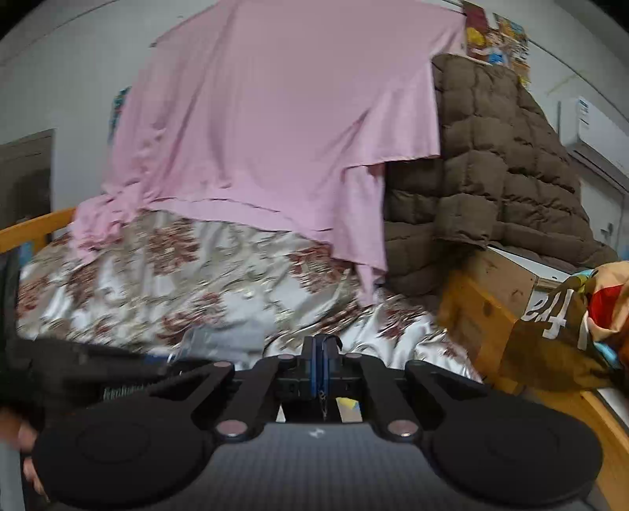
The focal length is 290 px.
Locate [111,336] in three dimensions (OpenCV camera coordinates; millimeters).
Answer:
(-408, 125, 459)

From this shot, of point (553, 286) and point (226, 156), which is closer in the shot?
point (553, 286)

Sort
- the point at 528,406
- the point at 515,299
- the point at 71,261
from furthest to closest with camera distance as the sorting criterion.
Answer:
the point at 71,261 > the point at 515,299 > the point at 528,406

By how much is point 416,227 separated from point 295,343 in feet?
1.256

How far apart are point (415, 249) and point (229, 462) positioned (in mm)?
645

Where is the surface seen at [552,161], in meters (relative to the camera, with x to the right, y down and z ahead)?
(0.595, -0.284, 0.522)

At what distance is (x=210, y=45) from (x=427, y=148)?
3.080 ft

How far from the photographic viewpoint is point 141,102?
87.4 centimetres

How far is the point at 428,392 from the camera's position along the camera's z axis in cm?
6.9

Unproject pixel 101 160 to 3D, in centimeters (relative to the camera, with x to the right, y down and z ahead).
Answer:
(-101.1, -52.4, 100.4)

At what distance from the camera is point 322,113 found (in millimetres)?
899

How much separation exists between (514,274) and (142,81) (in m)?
1.404

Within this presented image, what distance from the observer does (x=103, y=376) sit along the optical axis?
10.8 cm

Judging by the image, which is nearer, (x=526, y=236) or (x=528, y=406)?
(x=528, y=406)

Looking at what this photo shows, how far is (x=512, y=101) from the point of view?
47.3 cm

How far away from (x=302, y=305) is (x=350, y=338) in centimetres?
12.4

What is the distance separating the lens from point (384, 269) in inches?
27.17

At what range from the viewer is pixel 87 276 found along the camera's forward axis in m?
0.544

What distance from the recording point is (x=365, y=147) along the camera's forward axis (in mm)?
681

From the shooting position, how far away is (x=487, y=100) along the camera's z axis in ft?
1.564

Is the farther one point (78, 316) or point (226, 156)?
point (226, 156)

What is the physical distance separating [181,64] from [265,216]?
0.790m

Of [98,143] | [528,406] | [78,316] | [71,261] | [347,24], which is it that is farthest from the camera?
[98,143]
